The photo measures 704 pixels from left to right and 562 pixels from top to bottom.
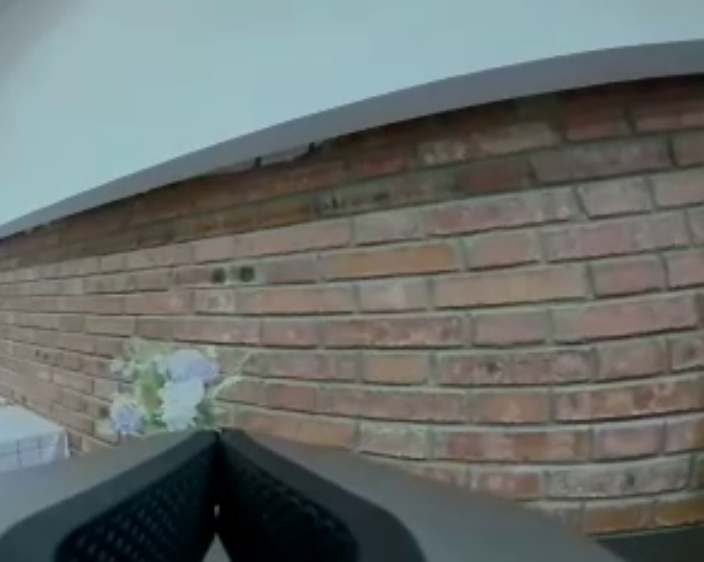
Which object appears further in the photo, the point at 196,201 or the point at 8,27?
the point at 8,27

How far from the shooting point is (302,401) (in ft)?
2.087

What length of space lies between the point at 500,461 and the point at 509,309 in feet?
0.729

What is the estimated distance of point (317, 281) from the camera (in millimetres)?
650

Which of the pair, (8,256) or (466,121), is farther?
(8,256)

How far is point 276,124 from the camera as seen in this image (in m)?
0.548

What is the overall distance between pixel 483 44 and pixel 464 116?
0.468 ft

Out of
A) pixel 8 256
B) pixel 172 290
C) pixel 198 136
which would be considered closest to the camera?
pixel 198 136

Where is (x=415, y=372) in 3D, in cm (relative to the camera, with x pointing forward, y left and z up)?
(58.9, -10.2, -14.2)

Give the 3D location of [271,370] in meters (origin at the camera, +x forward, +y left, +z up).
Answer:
(0.658, 0.142, -0.167)

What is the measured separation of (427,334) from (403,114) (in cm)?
34.1

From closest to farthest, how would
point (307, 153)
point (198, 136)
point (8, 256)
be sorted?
point (198, 136) < point (307, 153) < point (8, 256)

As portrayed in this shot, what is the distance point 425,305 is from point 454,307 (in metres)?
0.044

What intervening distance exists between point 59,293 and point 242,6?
3.199ft

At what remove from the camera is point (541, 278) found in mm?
550

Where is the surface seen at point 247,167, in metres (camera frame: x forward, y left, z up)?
(0.711, 0.208, 0.237)

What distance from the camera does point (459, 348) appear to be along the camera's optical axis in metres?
0.577

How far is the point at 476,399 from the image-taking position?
0.561 meters

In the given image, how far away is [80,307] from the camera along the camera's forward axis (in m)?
0.842

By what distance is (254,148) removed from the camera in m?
0.618

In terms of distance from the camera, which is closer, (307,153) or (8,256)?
(307,153)

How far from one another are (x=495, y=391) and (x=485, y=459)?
10.2 cm

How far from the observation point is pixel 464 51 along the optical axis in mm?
470
